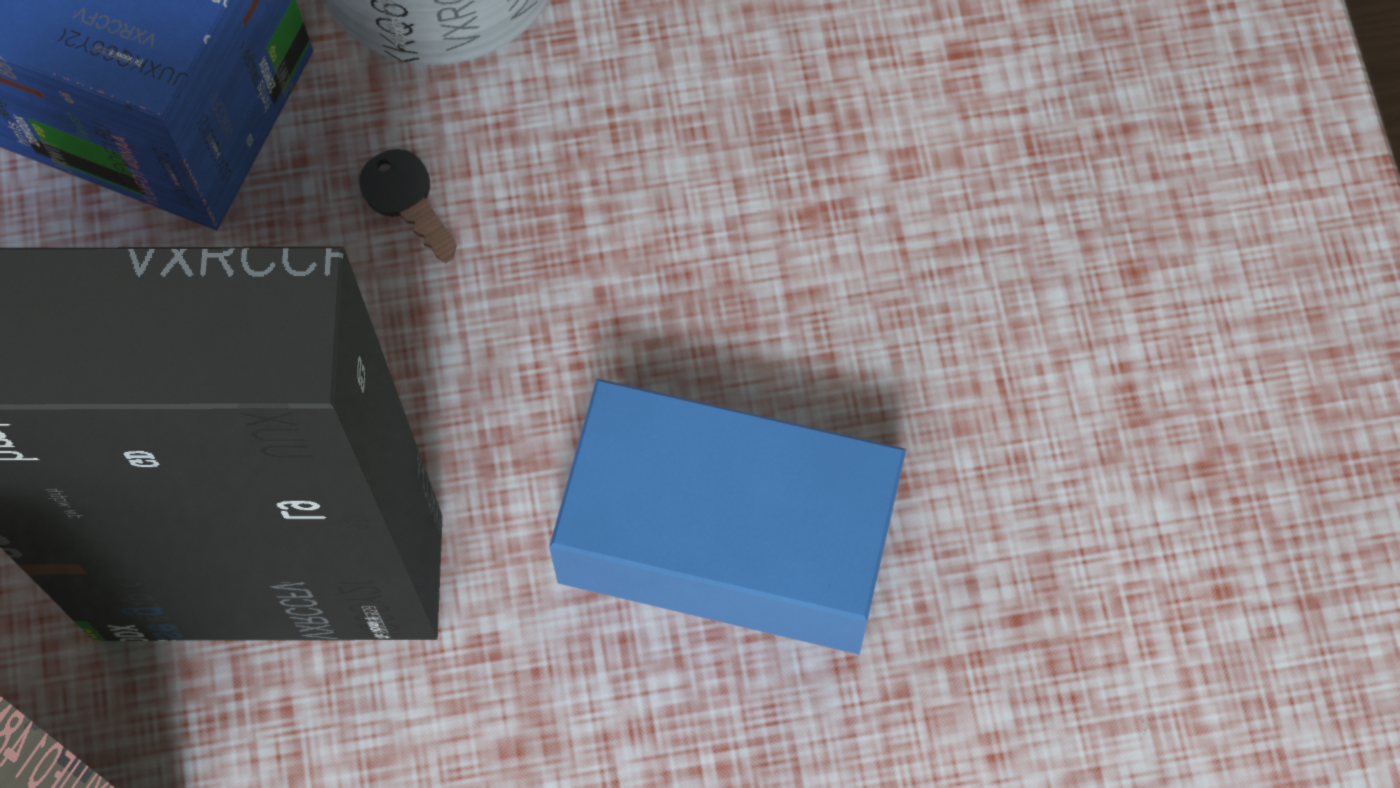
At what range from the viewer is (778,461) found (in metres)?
0.618

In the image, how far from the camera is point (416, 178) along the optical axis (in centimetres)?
68.6

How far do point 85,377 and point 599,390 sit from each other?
18.4 cm

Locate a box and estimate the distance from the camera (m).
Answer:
(210, 447), 0.490 m

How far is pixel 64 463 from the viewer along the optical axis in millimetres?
499

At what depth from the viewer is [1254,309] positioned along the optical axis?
0.673m

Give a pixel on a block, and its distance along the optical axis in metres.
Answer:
[726,515], 0.613 metres

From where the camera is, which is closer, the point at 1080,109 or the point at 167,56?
the point at 167,56

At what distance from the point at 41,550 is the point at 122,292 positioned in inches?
4.32

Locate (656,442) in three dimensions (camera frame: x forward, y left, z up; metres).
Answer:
(0.620, 0.012, -0.013)

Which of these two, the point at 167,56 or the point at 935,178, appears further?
the point at 935,178

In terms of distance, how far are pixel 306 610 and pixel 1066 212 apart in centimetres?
25.1

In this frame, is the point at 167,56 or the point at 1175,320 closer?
the point at 167,56

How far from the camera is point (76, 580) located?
1.914 ft

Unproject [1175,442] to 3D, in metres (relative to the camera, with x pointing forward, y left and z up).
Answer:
(0.658, -0.136, -0.014)

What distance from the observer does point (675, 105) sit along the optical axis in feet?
2.290

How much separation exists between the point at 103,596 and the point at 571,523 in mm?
123

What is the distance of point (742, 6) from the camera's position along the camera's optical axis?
710 millimetres

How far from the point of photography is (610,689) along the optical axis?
2.080 feet
